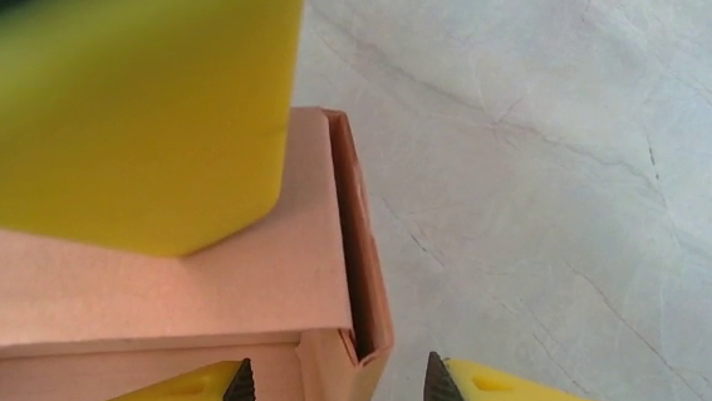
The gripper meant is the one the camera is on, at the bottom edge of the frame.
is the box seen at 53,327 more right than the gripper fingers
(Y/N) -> N.
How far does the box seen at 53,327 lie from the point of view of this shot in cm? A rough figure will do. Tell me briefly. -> Approximately 6cm.
